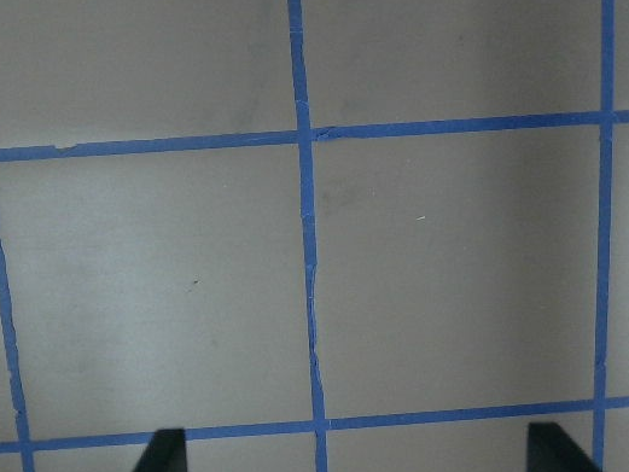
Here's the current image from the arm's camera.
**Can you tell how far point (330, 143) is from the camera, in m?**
0.434 meters from the camera.

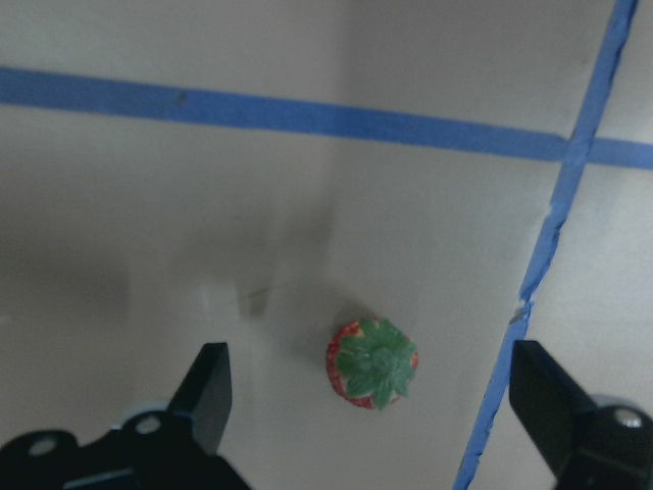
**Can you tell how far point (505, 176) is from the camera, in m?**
0.171 meters from the camera.

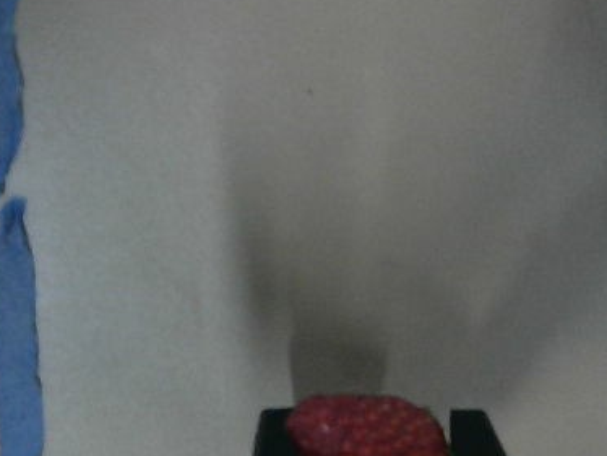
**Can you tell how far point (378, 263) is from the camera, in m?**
0.158 meters from the camera.

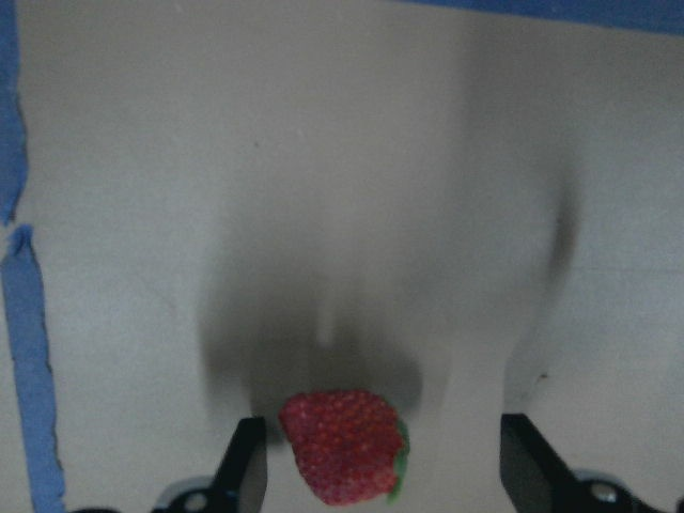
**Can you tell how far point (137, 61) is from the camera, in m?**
0.116 meters from the camera.

